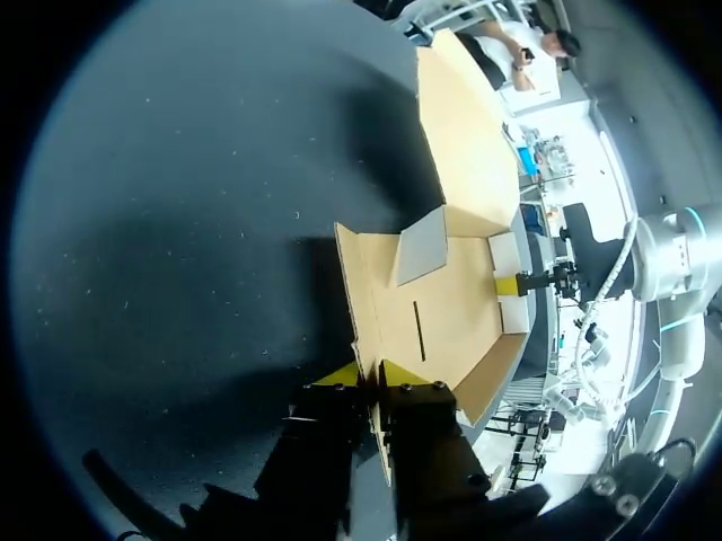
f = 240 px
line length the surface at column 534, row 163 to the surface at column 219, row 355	2187 mm
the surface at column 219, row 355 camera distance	77 mm
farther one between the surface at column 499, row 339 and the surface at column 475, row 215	the surface at column 499, row 339
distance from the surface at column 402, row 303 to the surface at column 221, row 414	122 mm
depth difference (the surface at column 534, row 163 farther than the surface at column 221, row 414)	1379 mm
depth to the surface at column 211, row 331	77 mm
